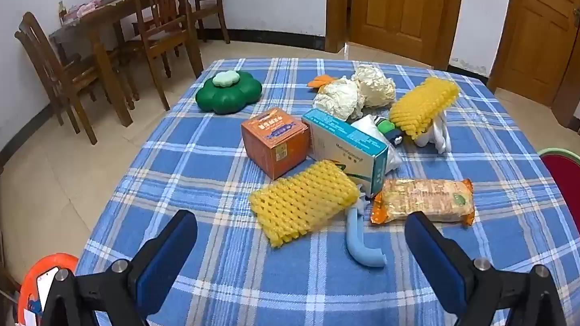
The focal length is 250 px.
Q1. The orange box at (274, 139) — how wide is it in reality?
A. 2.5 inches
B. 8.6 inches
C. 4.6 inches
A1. A

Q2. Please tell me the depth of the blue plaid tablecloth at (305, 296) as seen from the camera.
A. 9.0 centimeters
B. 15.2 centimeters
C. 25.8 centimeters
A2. B

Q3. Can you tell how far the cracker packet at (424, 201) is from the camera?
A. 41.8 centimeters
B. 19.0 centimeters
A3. B

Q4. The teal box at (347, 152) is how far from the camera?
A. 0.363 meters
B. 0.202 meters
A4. B

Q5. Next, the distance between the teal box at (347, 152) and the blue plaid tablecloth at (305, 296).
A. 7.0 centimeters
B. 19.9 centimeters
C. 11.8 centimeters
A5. C

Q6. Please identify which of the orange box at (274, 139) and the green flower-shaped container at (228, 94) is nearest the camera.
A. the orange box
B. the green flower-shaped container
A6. A

